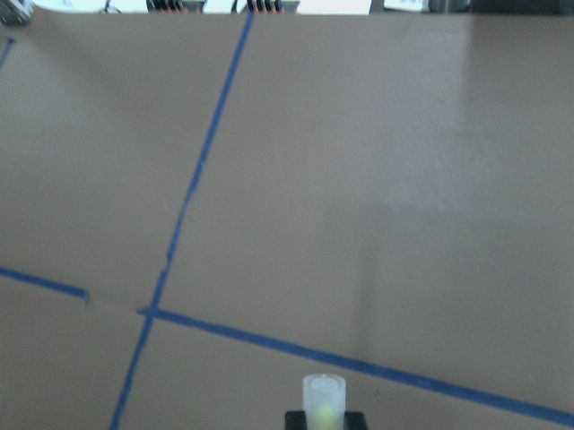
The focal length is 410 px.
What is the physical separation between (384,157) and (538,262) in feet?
0.576

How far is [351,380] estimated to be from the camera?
0.374m

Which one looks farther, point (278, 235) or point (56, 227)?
point (56, 227)

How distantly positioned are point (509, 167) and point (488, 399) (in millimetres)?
215

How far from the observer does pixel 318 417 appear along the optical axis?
14.5 centimetres

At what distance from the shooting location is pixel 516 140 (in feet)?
1.360

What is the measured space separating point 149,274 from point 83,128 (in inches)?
9.56

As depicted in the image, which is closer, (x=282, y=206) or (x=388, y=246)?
(x=388, y=246)

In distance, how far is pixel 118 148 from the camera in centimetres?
53.5

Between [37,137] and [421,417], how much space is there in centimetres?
58.7

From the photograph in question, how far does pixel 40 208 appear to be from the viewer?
1.744 feet

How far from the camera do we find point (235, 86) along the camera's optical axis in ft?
1.719

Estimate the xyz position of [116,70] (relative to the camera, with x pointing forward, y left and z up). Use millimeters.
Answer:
(585, 243, 203)

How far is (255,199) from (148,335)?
18.3 centimetres

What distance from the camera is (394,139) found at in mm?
447

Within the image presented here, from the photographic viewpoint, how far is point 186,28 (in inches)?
22.86

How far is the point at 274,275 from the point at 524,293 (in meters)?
0.230

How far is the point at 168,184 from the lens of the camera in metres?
0.497

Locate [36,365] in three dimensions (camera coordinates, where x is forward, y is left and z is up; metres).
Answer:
(0.455, 0.277, -0.167)

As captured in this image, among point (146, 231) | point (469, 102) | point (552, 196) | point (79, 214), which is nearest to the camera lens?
point (552, 196)

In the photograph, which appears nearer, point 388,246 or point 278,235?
point 388,246

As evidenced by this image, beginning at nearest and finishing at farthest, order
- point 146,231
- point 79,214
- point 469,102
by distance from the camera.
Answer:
point 469,102 < point 146,231 < point 79,214

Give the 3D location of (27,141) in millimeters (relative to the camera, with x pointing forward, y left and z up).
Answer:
(579, 365, 100)
